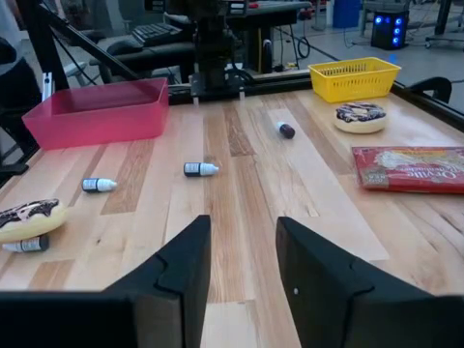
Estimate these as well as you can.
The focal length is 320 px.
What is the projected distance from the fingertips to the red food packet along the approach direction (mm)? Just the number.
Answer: 268
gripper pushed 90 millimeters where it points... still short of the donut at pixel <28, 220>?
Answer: Yes
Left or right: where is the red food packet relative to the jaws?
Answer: right
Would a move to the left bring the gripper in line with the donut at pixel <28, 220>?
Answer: Yes
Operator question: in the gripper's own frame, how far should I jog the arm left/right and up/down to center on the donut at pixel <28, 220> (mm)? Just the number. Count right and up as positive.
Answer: [-207, -104]
